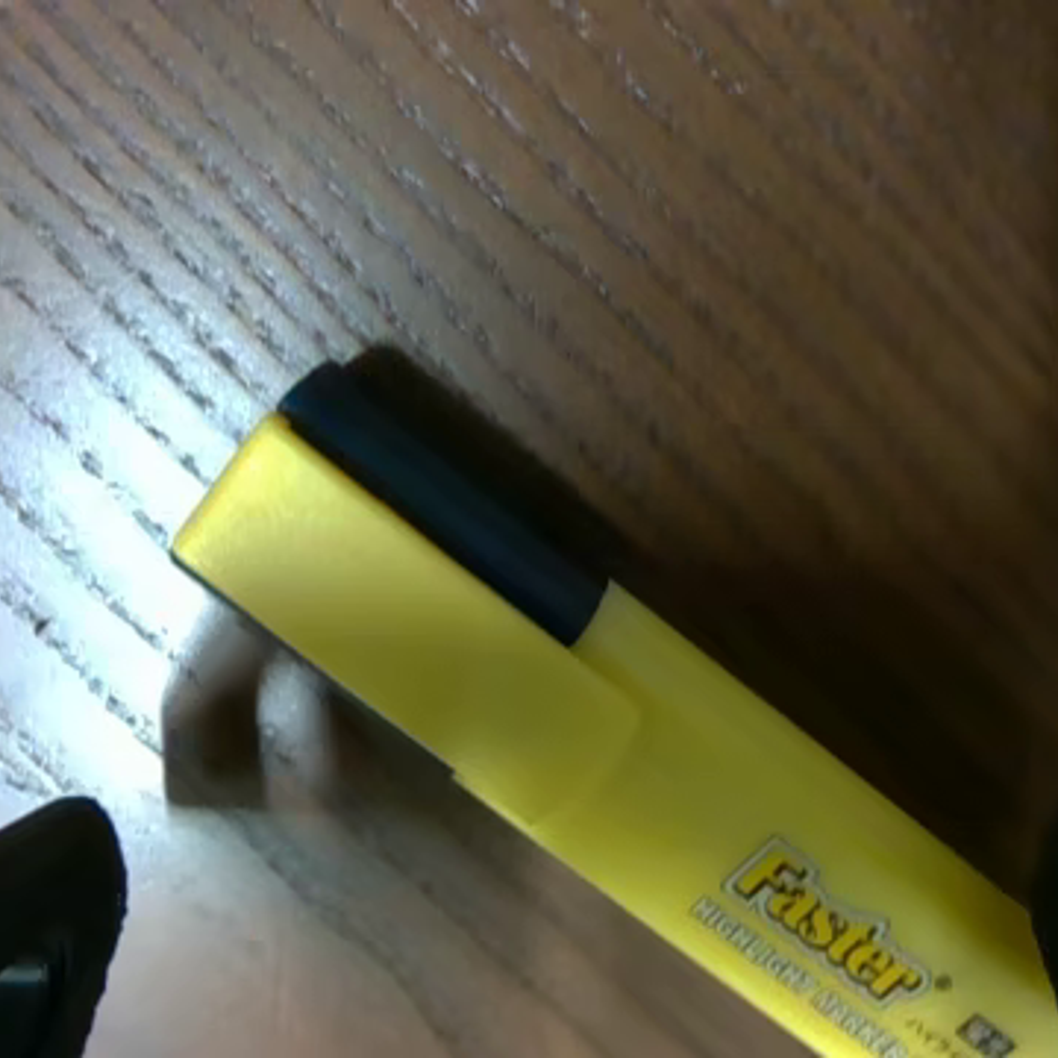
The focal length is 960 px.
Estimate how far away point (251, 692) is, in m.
0.103
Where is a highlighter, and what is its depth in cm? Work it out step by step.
Location: (609, 739)
Opposite edges: (566, 864), (720, 667)
Apparent size = √((720 - 566)² + (864 - 667)²) = 250 px
Real size ≈ 2.3 cm
Distance from the camera = focal length × real size / apparent size = 960 × 2.3 / 250 = 8.8 cm
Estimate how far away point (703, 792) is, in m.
0.087
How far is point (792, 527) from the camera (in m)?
0.096
